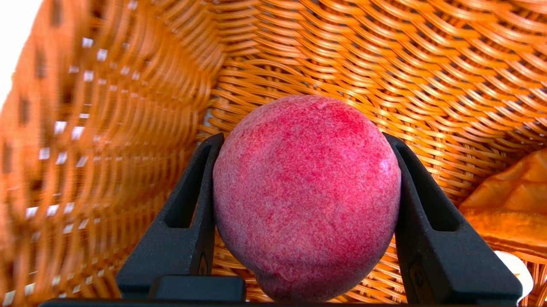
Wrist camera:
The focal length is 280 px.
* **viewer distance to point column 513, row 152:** 17 cm
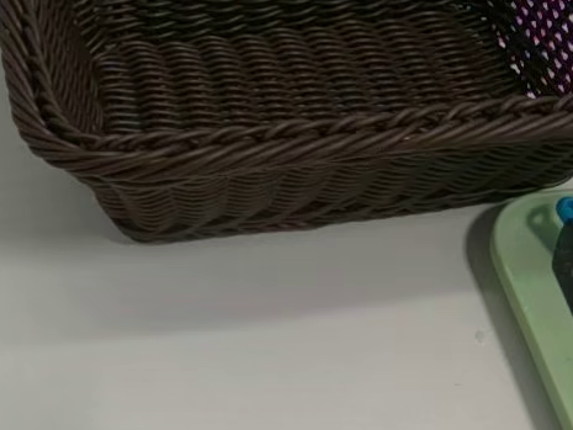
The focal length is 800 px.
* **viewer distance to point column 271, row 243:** 38 cm
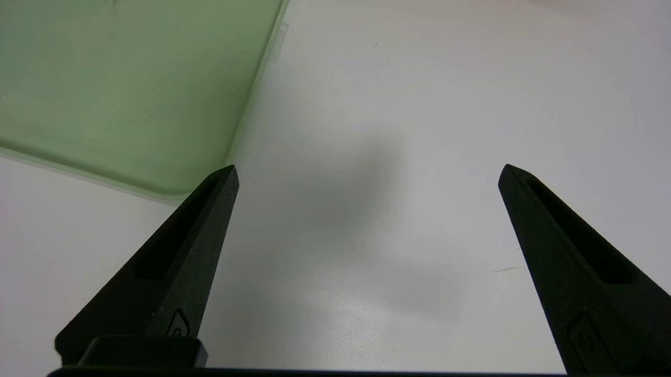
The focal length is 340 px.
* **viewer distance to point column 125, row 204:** 21 cm
